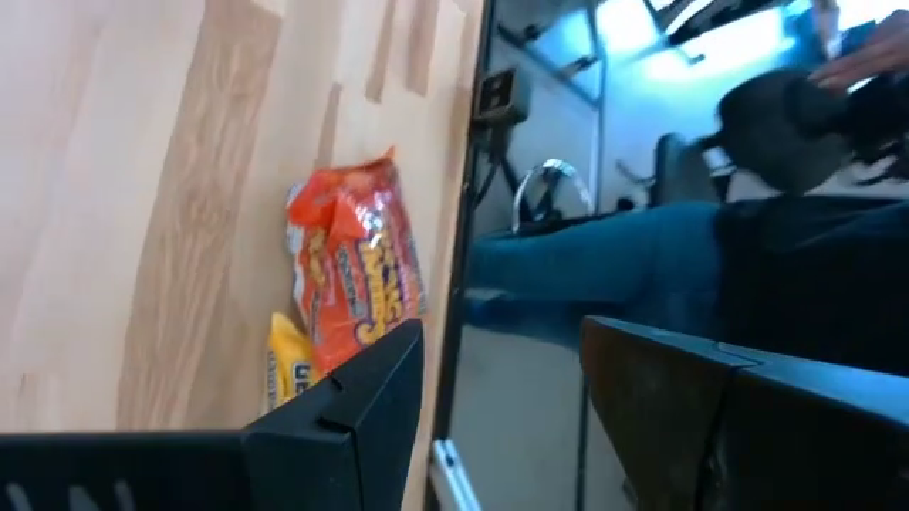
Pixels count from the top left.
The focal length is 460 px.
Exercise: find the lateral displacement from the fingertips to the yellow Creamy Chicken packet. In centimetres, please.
11cm left.

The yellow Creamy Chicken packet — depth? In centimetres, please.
Approx. 27cm.

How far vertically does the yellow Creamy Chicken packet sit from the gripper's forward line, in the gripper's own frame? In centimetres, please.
10cm down.

